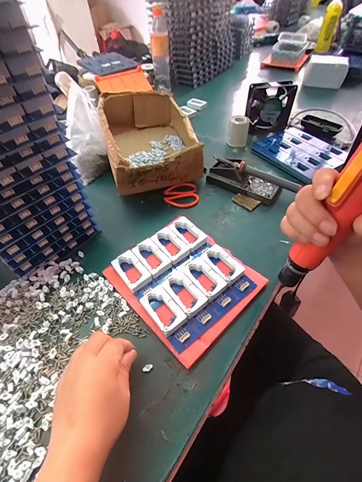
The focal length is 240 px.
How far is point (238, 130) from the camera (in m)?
0.630
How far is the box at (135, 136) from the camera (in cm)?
58.3
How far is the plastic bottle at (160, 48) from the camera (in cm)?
88.5
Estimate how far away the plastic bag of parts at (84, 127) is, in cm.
59.0
